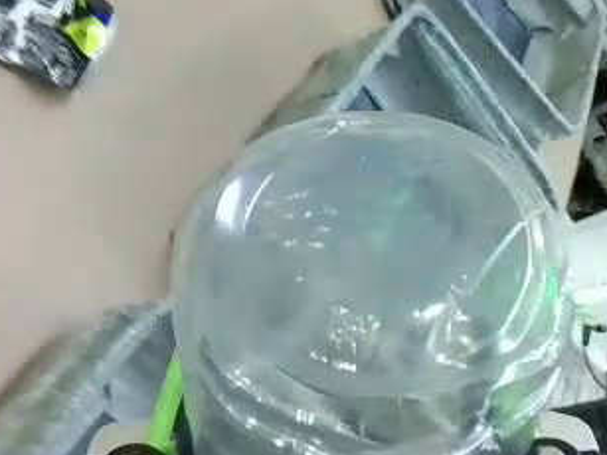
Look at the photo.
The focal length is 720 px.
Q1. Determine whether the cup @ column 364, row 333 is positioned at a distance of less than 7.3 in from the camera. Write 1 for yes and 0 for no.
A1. 1

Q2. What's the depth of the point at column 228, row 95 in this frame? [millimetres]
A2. 473 mm

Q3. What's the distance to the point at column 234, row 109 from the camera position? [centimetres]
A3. 47.2 cm

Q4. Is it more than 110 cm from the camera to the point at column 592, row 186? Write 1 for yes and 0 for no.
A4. 1

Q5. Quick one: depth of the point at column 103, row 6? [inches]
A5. 14.1 in

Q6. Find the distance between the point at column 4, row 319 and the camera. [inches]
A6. 12.8 in

